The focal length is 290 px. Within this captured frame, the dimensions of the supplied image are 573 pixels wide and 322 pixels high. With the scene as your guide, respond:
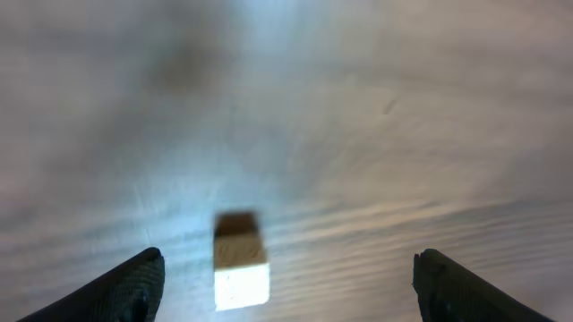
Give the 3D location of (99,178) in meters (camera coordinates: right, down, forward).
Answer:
(-0.101, 0.009, 0.154)

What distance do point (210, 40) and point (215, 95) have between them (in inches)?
1.04

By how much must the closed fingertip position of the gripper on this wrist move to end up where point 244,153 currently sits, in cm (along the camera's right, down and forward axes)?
(-2.4, -3.8, 7.2)

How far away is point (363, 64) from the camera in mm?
164

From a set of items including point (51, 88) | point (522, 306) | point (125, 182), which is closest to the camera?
point (522, 306)

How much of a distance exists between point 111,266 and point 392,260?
198 millimetres

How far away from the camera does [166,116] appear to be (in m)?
0.150

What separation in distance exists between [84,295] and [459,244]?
0.856 ft

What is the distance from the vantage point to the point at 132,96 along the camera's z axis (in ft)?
0.469

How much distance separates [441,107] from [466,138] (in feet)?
0.112

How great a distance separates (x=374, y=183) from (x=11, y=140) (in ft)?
0.662

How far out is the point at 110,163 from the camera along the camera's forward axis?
0.153 metres

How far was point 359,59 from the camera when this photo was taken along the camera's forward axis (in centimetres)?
16.2

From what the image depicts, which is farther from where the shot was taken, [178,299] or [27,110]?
[178,299]

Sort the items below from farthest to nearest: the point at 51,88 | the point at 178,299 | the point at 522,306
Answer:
the point at 178,299, the point at 51,88, the point at 522,306

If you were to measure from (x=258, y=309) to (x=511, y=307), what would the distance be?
7.39 inches

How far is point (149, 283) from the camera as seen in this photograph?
85 millimetres

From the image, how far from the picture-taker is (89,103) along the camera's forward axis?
0.459 ft

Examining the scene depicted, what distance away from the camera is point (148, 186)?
16.2cm

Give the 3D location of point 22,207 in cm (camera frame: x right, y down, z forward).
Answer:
(-13.9, 2.4, 15.1)

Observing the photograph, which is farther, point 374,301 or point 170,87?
point 374,301

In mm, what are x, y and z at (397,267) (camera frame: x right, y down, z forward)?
(88, 86, 233)

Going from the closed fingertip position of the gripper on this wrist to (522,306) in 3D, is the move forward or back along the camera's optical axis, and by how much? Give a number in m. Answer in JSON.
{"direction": "back", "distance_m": 0.035}

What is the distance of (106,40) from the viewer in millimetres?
132

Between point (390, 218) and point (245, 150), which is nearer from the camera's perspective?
point (245, 150)

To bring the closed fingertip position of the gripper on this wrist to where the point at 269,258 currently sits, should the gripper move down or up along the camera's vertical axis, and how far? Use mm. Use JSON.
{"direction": "down", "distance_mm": 33}

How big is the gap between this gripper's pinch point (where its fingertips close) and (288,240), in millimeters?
105
